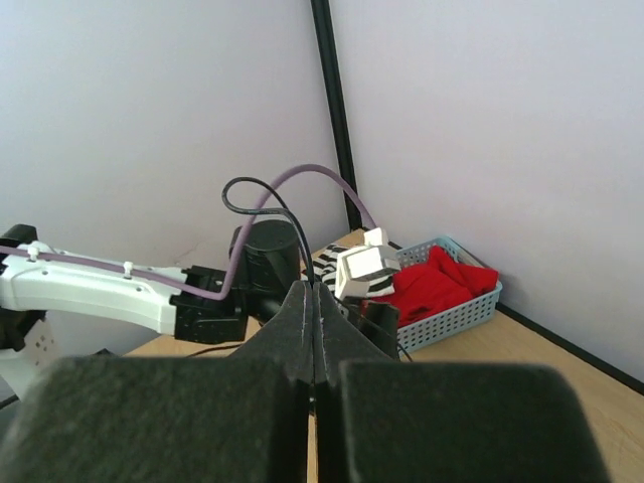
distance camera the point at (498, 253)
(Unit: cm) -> 75.8
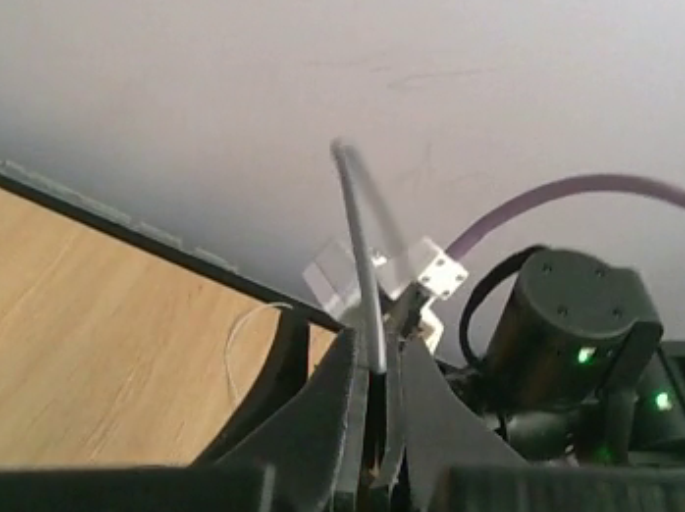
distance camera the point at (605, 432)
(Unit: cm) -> 37.7
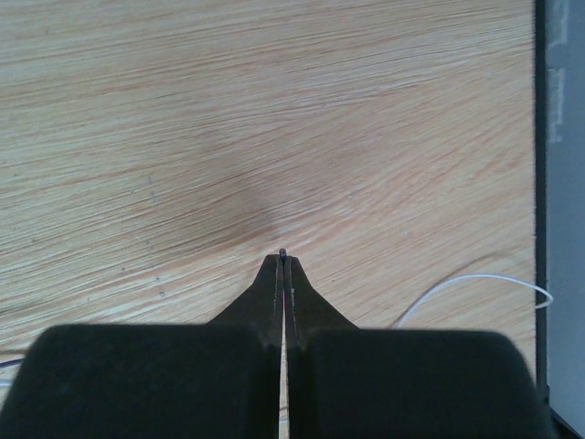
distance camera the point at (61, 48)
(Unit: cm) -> 11.8
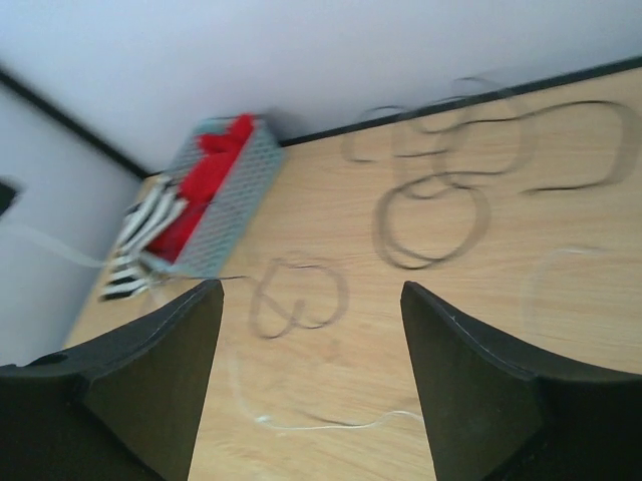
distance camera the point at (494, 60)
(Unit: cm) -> 51.2
